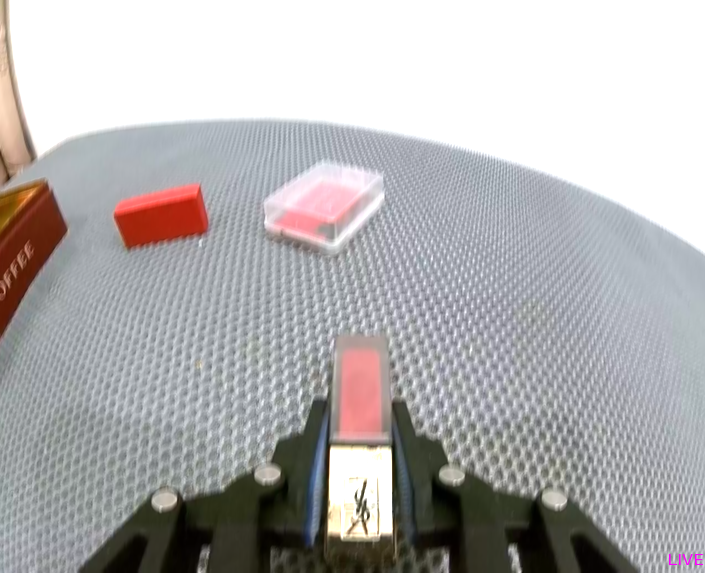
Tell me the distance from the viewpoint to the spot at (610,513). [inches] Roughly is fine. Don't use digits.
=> Four inches.
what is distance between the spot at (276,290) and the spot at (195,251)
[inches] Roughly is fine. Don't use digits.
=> Three inches.
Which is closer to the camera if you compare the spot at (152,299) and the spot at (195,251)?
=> The spot at (152,299).
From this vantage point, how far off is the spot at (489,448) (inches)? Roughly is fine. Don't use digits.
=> Five inches.
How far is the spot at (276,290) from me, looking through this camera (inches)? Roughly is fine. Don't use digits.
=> Seven inches.
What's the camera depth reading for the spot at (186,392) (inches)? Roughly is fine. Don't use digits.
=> Five inches.
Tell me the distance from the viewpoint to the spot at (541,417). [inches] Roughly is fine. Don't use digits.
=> Five inches.
